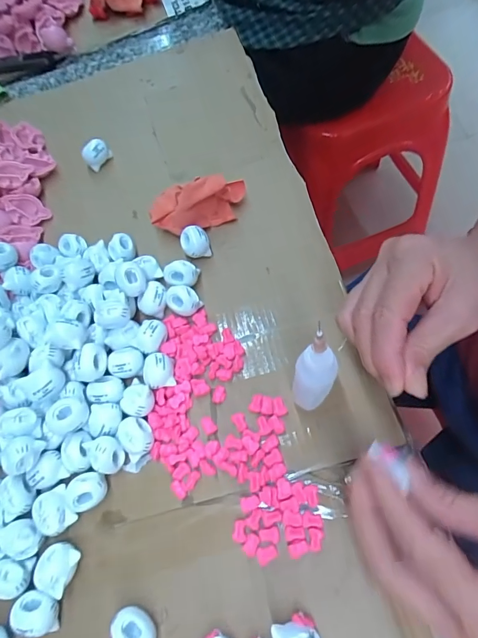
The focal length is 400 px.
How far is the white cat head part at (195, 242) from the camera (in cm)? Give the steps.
Endpoints: (195, 225), (195, 259)
Actual size ≈ 2.7 cm
Size in pixels = 259 - 225 = 34 px
Distance = focal length * actual size / size in pixels = 400 * 2.7 / 34 = 31.8 cm
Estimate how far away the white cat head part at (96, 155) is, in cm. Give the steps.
Endpoints: (106, 144), (86, 164)
Actual size ≈ 2.7 cm
Size in pixels = sqrt((106 - 86)^2 + (164 - 144)^2) = 28 px
Distance = focal length * actual size / size in pixels = 400 * 2.7 / 28 = 38.6 cm
